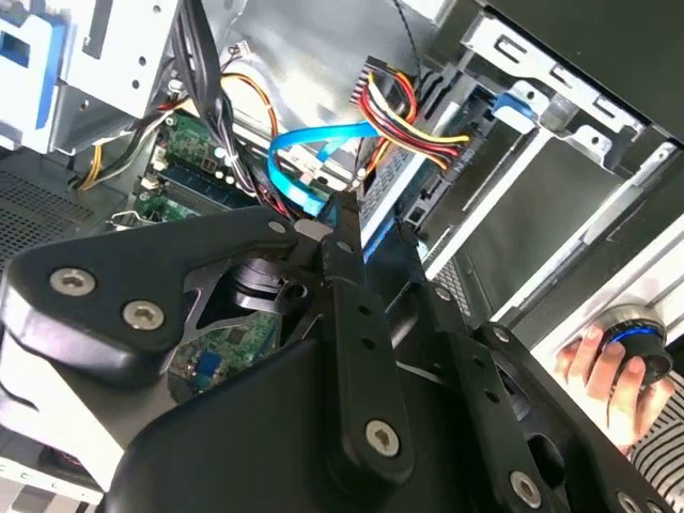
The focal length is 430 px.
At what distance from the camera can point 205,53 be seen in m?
0.197

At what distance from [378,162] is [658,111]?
0.488 ft

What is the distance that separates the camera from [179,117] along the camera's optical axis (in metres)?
0.321

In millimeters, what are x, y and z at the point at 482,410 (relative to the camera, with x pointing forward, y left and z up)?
(78, -26, -29)

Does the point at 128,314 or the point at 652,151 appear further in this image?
the point at 652,151

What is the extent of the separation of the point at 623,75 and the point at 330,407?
159 millimetres

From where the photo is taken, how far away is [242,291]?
105mm

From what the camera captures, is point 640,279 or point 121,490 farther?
point 640,279

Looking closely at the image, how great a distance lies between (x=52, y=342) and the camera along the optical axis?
0.062 m

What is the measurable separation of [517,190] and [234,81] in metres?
0.220

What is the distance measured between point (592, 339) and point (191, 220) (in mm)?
431

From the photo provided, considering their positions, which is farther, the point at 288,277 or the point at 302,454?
the point at 288,277

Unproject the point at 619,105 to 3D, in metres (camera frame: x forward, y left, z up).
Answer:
(0.162, -0.108, 0.058)

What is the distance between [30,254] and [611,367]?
0.450 metres

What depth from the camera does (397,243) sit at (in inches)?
5.65

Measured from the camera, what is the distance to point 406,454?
0.204 ft

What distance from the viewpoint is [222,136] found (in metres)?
0.259

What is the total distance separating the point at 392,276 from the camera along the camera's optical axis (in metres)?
0.134

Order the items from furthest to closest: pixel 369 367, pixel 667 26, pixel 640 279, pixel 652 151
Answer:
1. pixel 640 279
2. pixel 652 151
3. pixel 667 26
4. pixel 369 367

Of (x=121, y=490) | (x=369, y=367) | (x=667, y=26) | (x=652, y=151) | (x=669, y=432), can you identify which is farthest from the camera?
(x=669, y=432)

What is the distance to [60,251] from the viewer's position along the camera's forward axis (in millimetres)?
71

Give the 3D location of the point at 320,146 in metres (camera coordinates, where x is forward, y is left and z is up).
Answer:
(0.309, 0.014, 0.078)
